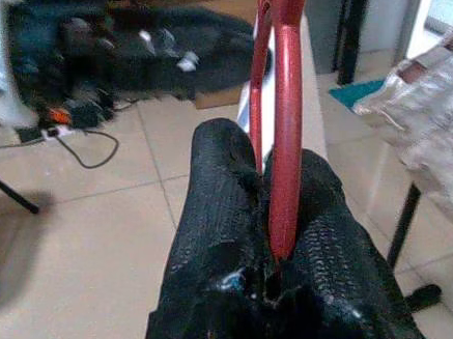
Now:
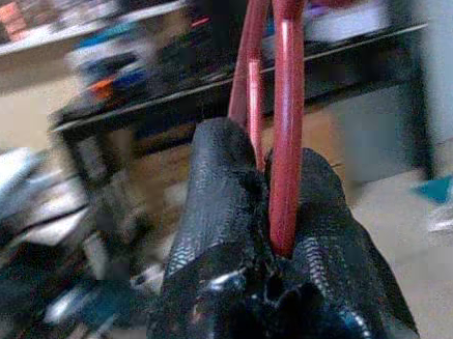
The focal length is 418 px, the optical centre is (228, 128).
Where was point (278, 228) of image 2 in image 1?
on the gripper
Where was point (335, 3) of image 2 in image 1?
on the gripper
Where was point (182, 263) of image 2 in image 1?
on the gripper
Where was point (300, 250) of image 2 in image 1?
on the gripper
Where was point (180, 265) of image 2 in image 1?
on the gripper
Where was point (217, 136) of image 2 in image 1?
on the gripper
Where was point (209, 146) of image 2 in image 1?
on the gripper
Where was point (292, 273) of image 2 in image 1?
on the gripper
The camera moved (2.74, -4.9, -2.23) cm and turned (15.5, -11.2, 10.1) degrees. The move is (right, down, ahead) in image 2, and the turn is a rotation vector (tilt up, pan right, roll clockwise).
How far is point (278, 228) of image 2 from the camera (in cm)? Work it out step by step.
In image 1: it moves with the camera, so can't triangulate
Depth by eye ≈ 6.2 cm
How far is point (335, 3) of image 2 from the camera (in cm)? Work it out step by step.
In image 1: it moves with the camera, so can't triangulate
Depth by eye ≈ 5.9 cm
